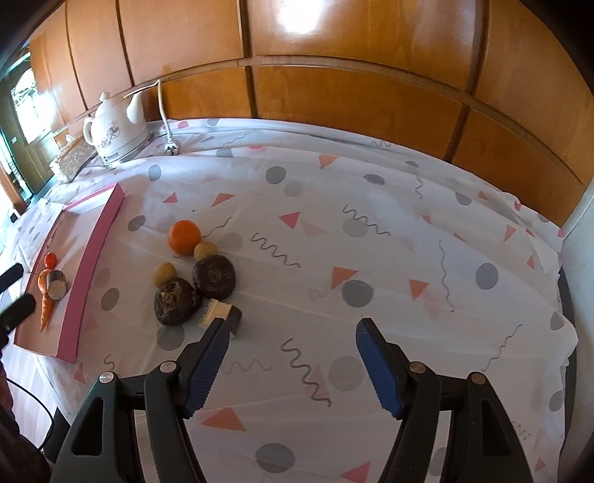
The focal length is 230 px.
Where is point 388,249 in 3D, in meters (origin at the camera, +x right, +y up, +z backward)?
(0.111, 0.011, -0.244)

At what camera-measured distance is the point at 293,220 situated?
27.2 cm

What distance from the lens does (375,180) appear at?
0.284 m

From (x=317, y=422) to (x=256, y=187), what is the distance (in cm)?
28.9

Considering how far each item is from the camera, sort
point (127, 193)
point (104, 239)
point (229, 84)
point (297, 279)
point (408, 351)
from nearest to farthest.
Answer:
point (408, 351) → point (297, 279) → point (104, 239) → point (127, 193) → point (229, 84)

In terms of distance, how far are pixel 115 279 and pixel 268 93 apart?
1.317 feet

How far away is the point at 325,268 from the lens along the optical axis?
23.3 cm

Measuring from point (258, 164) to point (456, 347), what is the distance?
345mm

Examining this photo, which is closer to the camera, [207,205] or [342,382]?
[342,382]

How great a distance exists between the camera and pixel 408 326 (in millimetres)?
192

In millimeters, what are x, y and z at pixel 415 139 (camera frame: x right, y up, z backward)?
(219, 211, -319)

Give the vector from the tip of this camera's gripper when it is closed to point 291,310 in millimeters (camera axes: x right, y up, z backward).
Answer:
(-1, -11, -78)

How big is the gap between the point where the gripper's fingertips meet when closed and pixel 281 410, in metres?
0.088

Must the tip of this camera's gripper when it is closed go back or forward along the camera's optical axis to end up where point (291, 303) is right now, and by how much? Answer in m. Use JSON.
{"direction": "forward", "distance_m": 0.083}

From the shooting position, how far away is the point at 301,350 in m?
0.186

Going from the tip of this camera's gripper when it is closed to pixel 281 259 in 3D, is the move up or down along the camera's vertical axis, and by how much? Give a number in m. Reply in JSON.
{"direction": "up", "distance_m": 0.036}

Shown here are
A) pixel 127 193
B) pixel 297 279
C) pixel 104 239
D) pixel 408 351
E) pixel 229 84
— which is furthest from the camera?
pixel 229 84

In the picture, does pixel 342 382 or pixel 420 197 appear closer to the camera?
pixel 342 382

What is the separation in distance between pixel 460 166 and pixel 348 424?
1.433ft

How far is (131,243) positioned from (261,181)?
0.202m

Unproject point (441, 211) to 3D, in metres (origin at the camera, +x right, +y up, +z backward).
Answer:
(0.205, 0.065, -0.258)

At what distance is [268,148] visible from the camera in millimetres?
308

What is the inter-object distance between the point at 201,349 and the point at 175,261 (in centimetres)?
18.4

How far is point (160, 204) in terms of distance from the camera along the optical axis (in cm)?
29.4

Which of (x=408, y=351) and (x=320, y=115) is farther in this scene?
(x=320, y=115)

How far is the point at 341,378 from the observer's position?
170mm

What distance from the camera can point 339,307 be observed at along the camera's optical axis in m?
0.208
